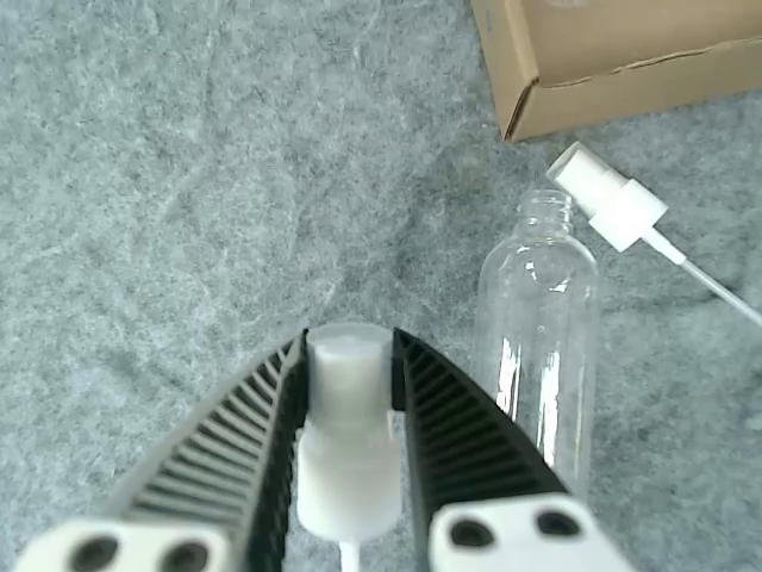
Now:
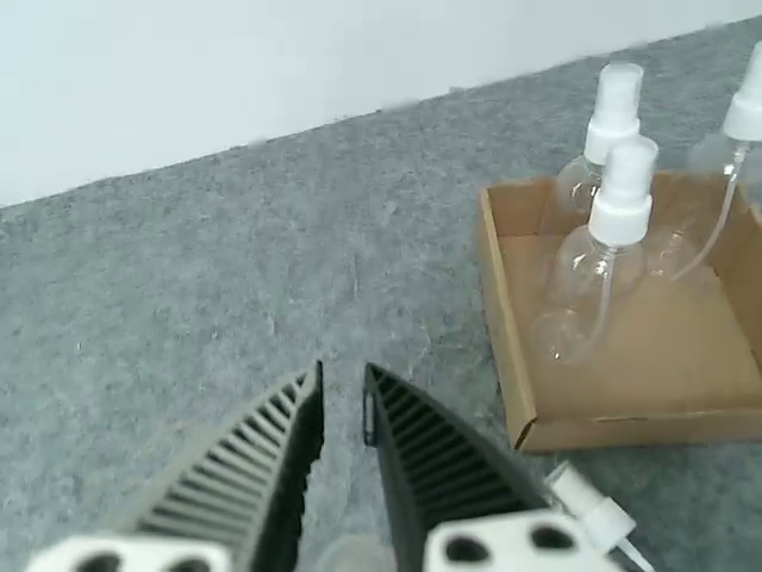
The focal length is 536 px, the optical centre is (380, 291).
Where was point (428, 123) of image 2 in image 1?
out of view
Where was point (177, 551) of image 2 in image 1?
on the gripper
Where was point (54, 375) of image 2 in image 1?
out of view
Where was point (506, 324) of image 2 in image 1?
out of view
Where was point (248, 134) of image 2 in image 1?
out of view
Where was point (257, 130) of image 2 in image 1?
out of view
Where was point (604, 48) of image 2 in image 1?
out of view
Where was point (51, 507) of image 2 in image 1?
out of view
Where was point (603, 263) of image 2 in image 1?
out of view
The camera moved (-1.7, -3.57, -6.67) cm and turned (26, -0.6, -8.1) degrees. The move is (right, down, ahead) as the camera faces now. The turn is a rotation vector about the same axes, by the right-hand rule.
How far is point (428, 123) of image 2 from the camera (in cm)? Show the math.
Match in image 1: out of view, so can't triangulate
Depth by eye ≈ 40.4 cm
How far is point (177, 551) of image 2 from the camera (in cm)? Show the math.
Match in image 1: it moves with the camera, so can't triangulate
Depth by eye ≈ 7.2 cm
